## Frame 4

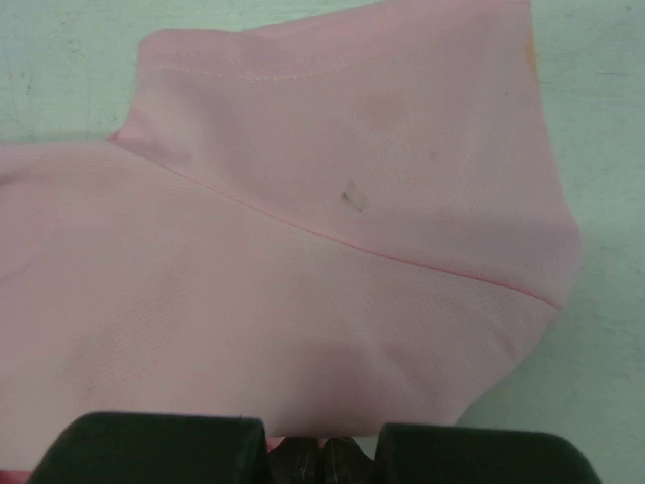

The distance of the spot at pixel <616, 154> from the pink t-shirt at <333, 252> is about 9.9 cm.
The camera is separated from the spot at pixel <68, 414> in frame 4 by 15.3 cm.
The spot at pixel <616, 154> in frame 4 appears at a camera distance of 12.7 cm.
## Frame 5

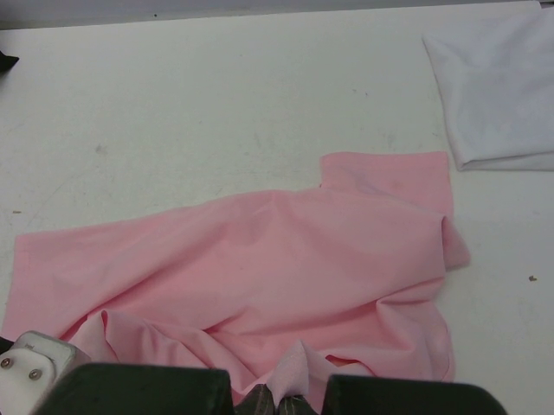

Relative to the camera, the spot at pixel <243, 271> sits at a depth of 32.6 cm.
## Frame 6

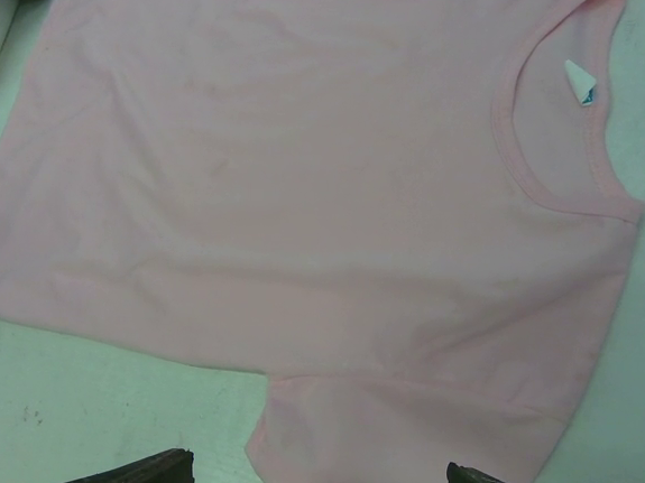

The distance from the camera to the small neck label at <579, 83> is 27.6 cm.
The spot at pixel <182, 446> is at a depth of 30.0 cm.
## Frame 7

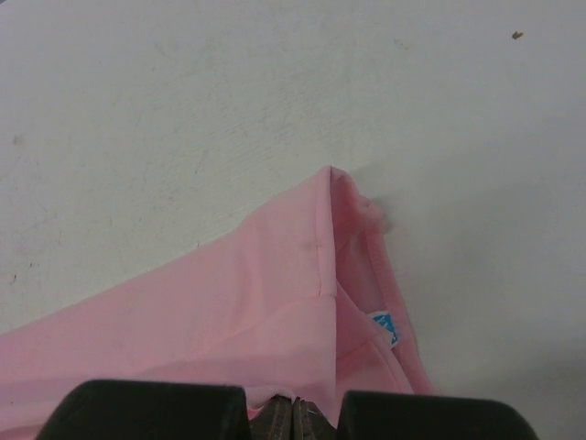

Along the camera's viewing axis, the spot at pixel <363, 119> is 24.4 cm out.
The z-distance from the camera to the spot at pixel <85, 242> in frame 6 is 36.2 cm.
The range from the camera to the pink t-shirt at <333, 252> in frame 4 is 14.9 cm.
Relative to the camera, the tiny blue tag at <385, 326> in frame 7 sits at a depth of 22.2 cm.
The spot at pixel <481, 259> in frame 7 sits 22.0 cm from the camera.
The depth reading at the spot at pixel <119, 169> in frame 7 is 30.8 cm.
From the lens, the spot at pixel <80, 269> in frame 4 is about 16.2 cm away.
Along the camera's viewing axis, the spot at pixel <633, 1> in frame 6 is 27.8 cm out.
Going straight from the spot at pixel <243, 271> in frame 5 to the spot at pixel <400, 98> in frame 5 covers 25.2 cm.
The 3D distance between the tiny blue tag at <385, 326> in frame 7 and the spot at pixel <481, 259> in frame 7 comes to 7.2 cm.
